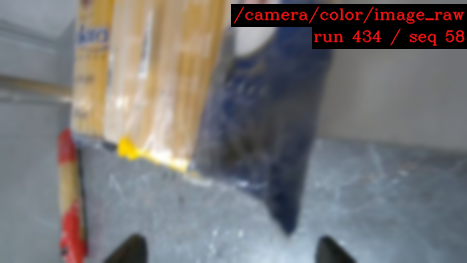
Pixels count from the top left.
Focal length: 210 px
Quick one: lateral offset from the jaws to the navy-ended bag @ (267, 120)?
1.7 cm to the right

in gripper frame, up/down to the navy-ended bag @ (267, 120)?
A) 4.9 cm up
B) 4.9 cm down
A) 4.9 cm up

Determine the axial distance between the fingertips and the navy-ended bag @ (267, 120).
1.9 cm

